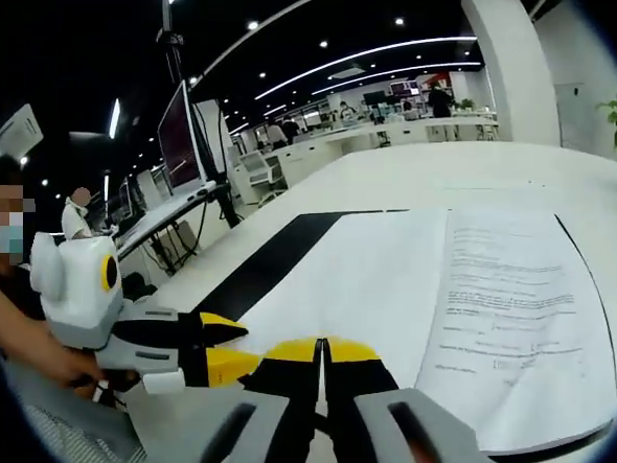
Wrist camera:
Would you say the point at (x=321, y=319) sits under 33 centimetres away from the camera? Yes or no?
yes
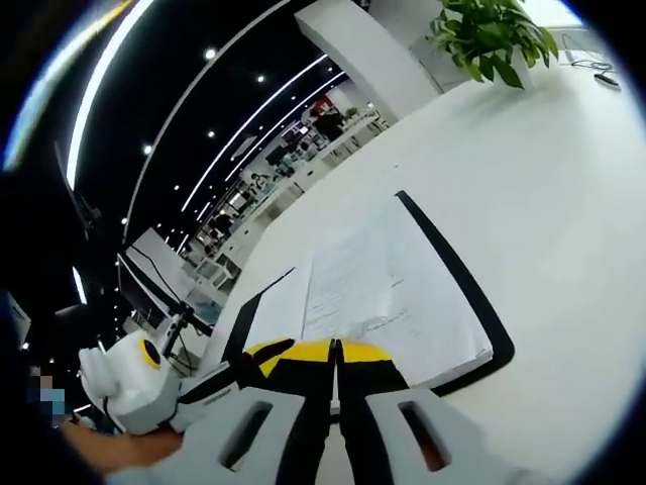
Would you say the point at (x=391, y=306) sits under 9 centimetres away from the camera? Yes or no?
no
